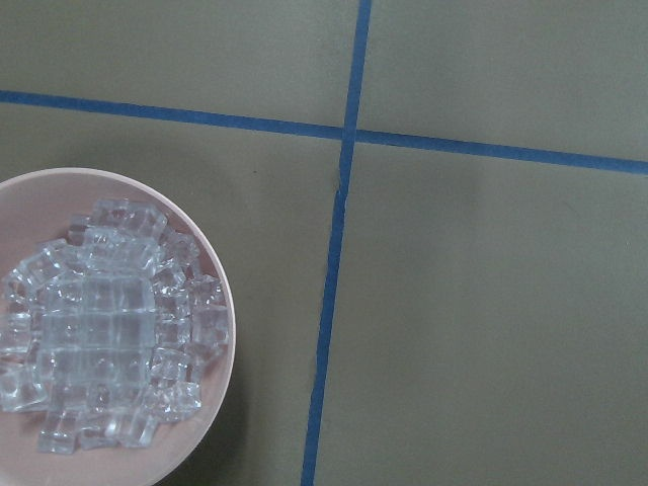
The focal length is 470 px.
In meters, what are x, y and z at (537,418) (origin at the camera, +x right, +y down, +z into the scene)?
(0.165, 0.138, 0.365)

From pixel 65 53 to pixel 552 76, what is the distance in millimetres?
399

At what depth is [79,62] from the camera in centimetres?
38.5

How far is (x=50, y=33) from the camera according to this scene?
1.268ft

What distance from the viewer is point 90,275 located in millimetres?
314

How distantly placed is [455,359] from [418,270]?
7.5 cm

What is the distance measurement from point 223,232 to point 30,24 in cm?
23.8

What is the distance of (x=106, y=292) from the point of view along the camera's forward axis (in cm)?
31.2

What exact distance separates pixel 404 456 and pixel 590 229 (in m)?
0.232

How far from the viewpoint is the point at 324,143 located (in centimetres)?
37.8

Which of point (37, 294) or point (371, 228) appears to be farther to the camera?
point (371, 228)

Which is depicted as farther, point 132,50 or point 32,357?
point 132,50

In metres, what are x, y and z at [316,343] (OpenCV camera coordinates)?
(-0.007, 0.081, 0.370)

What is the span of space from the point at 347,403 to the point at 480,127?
24.4cm

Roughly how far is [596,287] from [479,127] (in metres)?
0.157

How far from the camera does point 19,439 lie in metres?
0.315

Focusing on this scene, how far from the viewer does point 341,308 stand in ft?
1.218

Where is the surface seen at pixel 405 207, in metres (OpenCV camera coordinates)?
(0.064, -0.028, 0.375)

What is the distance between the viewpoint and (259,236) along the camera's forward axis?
0.375 m

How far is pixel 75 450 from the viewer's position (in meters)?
0.317

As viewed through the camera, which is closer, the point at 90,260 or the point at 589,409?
the point at 90,260
